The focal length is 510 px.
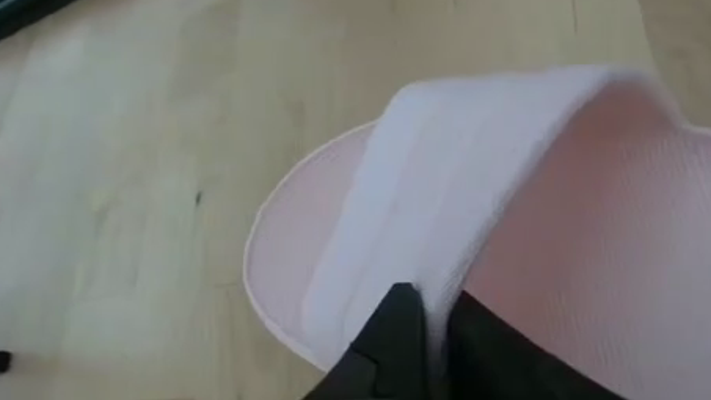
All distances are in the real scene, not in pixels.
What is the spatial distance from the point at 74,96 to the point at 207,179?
0.165m

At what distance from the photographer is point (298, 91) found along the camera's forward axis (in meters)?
0.254

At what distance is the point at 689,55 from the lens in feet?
0.540

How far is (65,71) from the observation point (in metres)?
0.383

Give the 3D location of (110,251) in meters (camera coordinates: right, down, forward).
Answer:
(-0.130, 0.028, 0.280)

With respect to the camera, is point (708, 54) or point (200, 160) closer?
point (708, 54)

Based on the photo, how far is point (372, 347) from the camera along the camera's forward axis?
7.5 centimetres

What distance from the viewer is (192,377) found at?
219mm

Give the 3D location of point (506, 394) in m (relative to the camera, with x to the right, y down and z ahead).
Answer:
(0.019, 0.024, 0.061)

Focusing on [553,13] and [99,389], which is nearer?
[553,13]

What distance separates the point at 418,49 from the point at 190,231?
13.9cm

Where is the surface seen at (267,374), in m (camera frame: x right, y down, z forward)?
(-0.035, 0.069, 0.201)

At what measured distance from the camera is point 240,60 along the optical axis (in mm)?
286

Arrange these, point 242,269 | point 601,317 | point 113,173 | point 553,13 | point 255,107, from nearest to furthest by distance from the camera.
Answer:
point 601,317 < point 553,13 < point 242,269 < point 255,107 < point 113,173

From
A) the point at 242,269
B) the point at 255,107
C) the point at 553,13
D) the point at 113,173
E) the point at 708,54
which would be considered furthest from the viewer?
the point at 113,173

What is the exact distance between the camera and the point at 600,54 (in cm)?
18.2

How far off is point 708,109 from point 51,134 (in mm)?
379

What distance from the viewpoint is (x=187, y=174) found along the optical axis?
27.3cm

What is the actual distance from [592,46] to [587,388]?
0.523ft

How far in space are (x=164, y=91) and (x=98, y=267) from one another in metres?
0.108

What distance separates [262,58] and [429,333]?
22.3cm

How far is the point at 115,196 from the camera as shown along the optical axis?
0.297 m
